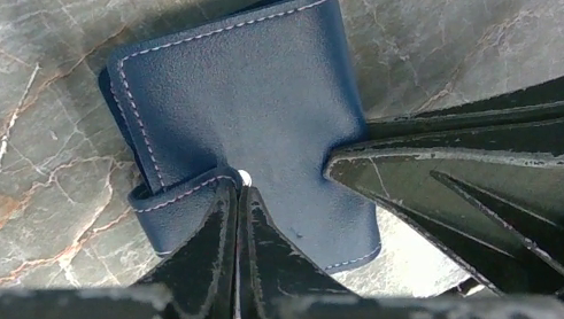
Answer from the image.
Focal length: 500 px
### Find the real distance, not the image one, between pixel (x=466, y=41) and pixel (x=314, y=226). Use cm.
9.5 centimetres

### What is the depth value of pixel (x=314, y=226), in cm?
18.2 centimetres

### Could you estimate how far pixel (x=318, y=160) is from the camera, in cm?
17.0 centimetres

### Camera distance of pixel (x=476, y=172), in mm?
153 millimetres

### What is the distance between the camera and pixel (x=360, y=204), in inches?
7.3 inches

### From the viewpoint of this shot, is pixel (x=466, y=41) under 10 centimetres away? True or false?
false

